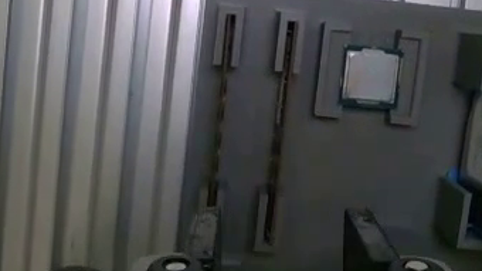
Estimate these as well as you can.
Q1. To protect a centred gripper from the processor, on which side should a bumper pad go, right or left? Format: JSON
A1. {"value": "right"}

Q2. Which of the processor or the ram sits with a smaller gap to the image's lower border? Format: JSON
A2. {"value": "the ram"}

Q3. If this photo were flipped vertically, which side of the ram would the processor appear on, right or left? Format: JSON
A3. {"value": "right"}

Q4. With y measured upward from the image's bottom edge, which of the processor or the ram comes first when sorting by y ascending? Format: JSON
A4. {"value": "the ram"}

